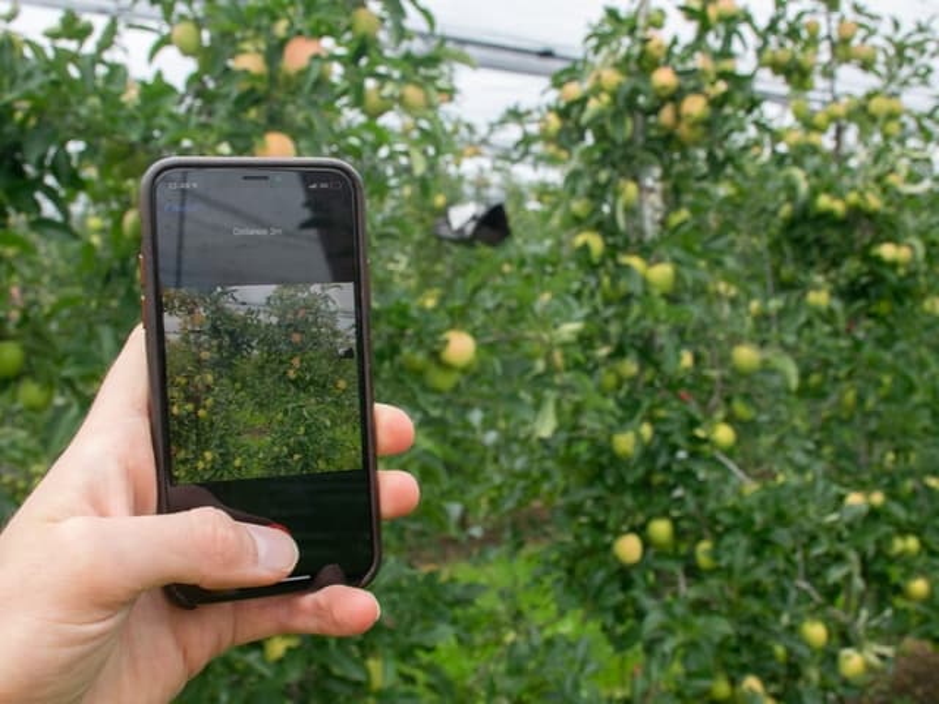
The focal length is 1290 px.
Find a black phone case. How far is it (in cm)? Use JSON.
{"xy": [157, 364], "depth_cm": 42.4}
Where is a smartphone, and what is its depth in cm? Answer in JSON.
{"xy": [264, 355], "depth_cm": 44.2}
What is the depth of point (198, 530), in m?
0.38
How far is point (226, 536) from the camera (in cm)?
38.8
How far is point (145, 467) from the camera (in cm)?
42.5
